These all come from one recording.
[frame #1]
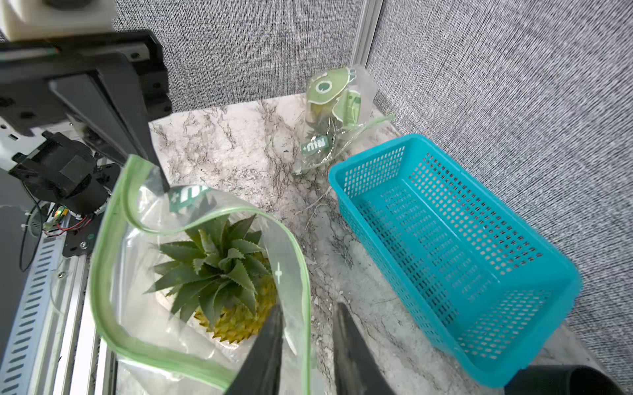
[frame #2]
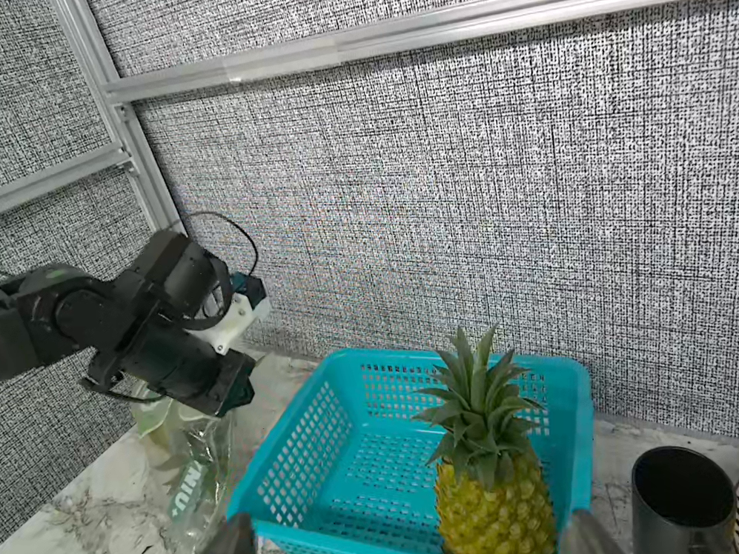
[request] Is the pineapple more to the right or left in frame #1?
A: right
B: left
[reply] B
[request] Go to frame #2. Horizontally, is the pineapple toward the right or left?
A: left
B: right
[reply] B
